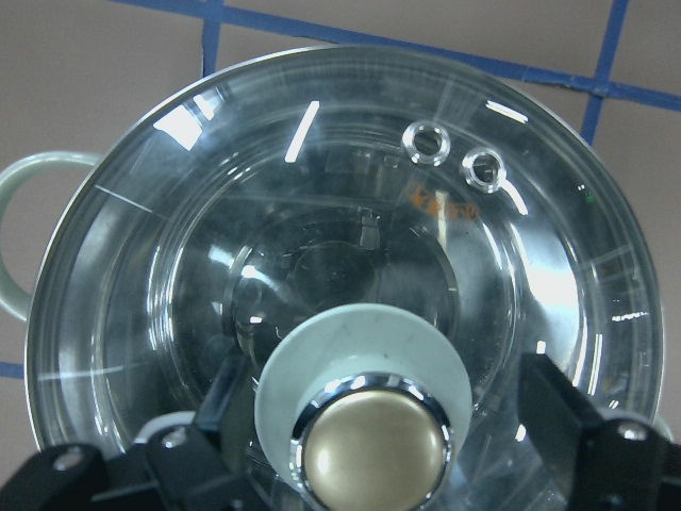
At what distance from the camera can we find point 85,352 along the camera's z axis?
0.181 m

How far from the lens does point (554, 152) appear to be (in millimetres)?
179

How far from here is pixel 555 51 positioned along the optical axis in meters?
0.308

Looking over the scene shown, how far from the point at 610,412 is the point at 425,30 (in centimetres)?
23.1

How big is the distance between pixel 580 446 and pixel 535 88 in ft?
0.842

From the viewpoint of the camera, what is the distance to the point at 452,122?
0.170m

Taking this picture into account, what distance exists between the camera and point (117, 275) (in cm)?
17.9

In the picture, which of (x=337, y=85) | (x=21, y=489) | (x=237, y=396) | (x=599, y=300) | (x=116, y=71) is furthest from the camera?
(x=116, y=71)

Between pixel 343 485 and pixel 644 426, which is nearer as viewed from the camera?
pixel 644 426

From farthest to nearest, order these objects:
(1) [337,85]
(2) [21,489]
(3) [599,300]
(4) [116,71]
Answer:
(4) [116,71] → (3) [599,300] → (1) [337,85] → (2) [21,489]

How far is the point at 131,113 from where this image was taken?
299 millimetres

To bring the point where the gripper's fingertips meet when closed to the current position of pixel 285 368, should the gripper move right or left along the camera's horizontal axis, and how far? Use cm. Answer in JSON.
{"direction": "left", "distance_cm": 3.1}

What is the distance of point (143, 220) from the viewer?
0.177 metres

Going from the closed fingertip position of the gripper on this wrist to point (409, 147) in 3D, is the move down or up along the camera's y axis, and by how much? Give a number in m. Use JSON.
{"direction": "up", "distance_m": 0.073}

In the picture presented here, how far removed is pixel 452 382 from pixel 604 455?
0.054 meters

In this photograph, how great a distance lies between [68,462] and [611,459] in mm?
103

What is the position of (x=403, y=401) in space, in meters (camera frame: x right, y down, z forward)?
(0.014, 0.038, 0.129)

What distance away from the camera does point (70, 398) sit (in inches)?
7.11

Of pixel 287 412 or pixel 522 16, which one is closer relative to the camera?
pixel 287 412

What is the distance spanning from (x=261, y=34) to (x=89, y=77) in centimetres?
10.5

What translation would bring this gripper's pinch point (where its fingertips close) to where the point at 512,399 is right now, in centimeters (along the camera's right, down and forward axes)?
(5.0, 1.6, 2.7)

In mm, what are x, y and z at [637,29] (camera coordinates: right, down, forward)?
(180, -140, 309)

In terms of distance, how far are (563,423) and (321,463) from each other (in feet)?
0.199

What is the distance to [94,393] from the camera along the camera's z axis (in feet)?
0.605

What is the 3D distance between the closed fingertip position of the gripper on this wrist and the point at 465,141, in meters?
0.084

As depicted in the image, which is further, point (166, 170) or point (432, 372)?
point (166, 170)

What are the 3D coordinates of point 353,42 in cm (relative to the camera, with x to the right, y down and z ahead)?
(0.3, -12.8, 30.0)
